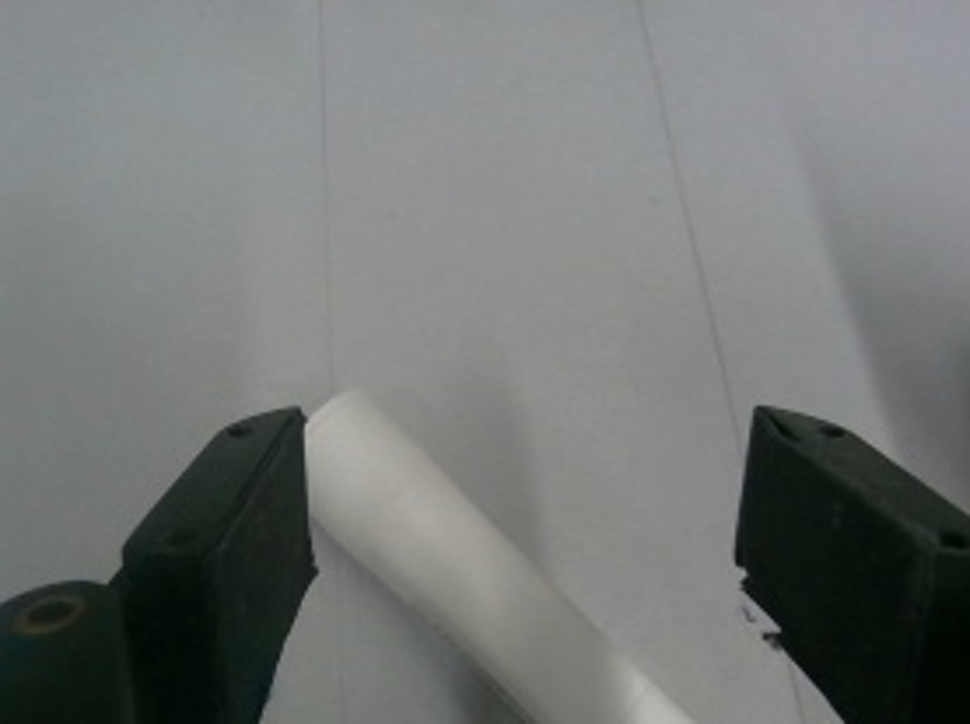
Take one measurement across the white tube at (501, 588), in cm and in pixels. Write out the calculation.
Real span ≈ 1.8 cm
Opposite edges: (453, 636), (528, 562)
Span in pixels = sqrt((528 - 453)^2 + (636 - 562)^2) = 105 px
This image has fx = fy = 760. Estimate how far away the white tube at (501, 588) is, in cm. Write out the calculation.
Depth = focal length * real span / span in pixels = 760 * 1.8 / 105 = 13.0 cm
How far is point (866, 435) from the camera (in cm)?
17.8
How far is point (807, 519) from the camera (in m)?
0.085
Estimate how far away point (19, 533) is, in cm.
14.8
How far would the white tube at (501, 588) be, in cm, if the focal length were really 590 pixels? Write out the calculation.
Depth = focal length * real span / span in pixels = 590 * 1.8 / 105 = 10.1 cm
